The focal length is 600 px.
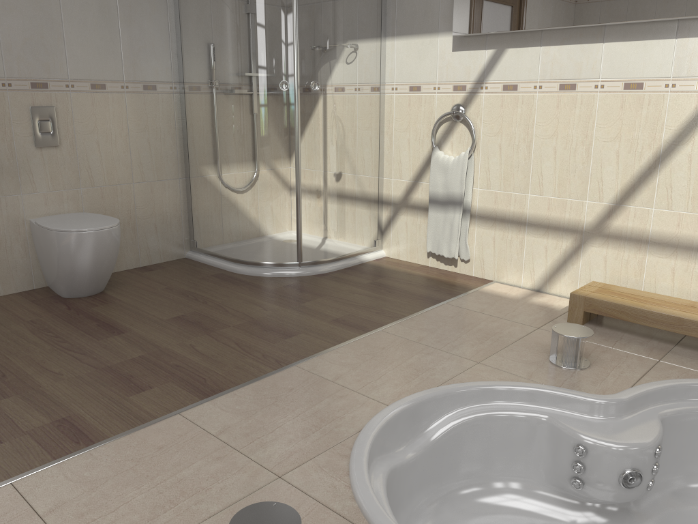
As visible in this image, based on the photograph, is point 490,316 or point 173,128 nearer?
point 490,316

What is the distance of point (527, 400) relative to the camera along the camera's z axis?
2.09m

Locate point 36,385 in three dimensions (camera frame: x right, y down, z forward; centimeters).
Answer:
(-110, 43, 213)

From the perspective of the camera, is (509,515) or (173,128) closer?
(509,515)

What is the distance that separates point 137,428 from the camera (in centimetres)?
184

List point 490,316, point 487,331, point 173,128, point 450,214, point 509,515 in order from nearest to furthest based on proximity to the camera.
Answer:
point 509,515, point 487,331, point 490,316, point 450,214, point 173,128

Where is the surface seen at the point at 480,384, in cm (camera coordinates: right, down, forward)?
(46, 42, 210)

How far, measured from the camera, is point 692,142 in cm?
258

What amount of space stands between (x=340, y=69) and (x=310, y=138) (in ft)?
1.37

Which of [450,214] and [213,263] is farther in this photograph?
[213,263]

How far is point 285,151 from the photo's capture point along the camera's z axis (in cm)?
330

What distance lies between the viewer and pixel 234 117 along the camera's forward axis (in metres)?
3.31

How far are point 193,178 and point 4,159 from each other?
1026mm

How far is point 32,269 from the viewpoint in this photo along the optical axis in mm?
3169

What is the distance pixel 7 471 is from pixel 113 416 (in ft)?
1.12

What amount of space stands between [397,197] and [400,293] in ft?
2.67

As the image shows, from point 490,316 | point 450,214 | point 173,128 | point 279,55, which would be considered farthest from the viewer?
point 173,128

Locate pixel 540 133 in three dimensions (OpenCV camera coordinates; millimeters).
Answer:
(961, -643, 3027)

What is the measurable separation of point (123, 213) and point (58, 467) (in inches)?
81.8

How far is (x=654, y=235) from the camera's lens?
9.03 feet

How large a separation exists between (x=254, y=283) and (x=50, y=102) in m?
1.39

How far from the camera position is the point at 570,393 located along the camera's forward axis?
6.69 ft

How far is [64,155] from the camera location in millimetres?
3185
